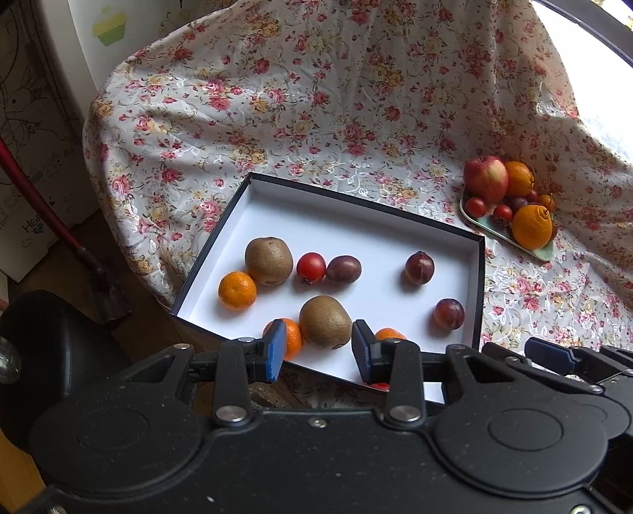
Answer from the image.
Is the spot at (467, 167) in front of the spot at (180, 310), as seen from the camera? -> No
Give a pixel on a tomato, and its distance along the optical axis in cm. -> (311, 268), 32.2 cm
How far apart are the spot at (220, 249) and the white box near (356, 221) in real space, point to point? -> Roughly 17.8 cm
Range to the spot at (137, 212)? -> Roughly 35.1 cm
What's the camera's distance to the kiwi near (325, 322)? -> Roughly 27.7 cm
